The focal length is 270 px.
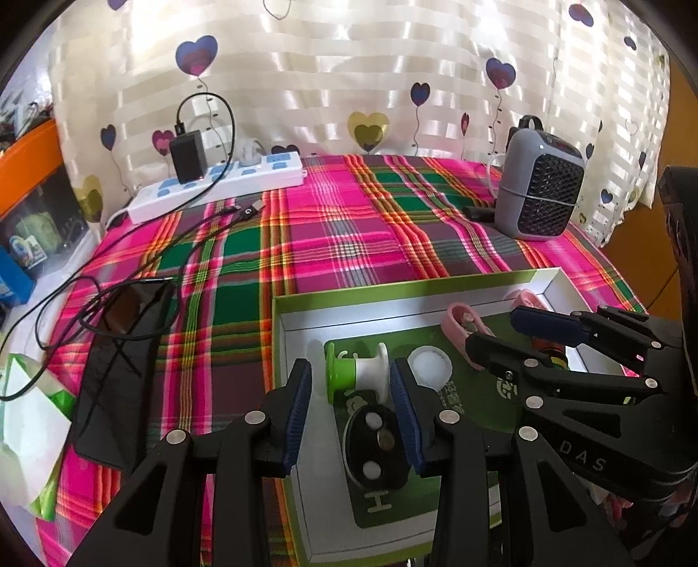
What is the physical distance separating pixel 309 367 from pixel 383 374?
0.039 m

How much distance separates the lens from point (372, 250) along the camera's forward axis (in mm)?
237

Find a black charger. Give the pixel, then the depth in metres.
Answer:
(189, 158), 0.265 metres

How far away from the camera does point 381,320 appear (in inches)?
7.20

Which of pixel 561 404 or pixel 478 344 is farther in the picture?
pixel 478 344

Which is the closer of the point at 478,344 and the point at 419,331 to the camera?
the point at 478,344

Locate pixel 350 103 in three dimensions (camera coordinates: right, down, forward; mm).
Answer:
(2, -298, 338)

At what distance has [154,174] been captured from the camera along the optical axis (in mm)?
332

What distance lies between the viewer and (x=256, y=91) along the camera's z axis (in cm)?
28.6

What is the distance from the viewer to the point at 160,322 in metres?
0.168

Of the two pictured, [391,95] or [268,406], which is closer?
[268,406]

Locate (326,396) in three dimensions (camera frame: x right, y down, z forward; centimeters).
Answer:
(-1.3, 5.8, 14.8)

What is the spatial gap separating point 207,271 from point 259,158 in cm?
19.8

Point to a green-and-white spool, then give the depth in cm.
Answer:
(356, 378), 13.1 cm

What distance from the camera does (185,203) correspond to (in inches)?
10.96

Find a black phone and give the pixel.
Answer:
(118, 371)

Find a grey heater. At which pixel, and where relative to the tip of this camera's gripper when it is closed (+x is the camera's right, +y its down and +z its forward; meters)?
(539,188), offset (0.197, -0.146, 0.079)

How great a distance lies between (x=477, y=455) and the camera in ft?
0.186

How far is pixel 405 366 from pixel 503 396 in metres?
0.094

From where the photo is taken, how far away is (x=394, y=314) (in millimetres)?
183

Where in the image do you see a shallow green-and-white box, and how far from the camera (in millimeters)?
(393, 290), 166 millimeters

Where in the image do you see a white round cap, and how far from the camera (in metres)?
[430, 365], 0.143 metres

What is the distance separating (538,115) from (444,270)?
17.72 inches
